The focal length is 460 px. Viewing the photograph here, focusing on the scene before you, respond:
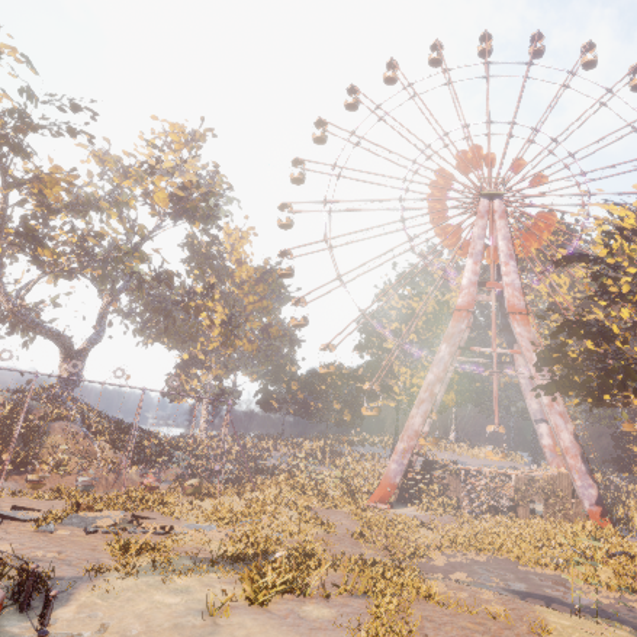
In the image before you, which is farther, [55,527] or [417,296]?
[417,296]

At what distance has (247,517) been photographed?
24.8 m

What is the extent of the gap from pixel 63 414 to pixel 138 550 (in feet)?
85.7

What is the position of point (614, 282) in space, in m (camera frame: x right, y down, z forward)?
(17.74, -2.17, 25.96)

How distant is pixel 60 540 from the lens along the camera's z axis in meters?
18.8

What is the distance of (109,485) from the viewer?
1340 inches

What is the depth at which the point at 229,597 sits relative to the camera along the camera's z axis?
1237cm

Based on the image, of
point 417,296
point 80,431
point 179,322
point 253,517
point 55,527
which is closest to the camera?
point 55,527

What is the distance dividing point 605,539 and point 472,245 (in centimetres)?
2325

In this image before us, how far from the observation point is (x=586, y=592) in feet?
63.5

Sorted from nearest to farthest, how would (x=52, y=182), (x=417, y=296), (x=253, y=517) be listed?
(x=253, y=517)
(x=52, y=182)
(x=417, y=296)

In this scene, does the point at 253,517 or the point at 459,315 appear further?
the point at 459,315

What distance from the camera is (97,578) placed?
13985 millimetres

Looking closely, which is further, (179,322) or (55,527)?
(179,322)

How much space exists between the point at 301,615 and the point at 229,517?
12588 millimetres

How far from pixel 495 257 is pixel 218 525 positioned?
3269 cm

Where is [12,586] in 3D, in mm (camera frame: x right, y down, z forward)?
(-7295, 6390, 12891)

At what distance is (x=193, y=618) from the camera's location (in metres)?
12.1

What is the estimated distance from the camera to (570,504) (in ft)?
110

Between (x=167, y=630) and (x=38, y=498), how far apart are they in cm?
1789

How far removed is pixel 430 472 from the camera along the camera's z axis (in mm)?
36682

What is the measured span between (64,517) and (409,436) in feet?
73.3

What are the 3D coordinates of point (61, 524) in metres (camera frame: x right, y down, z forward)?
(-10.28, 8.22, 21.19)
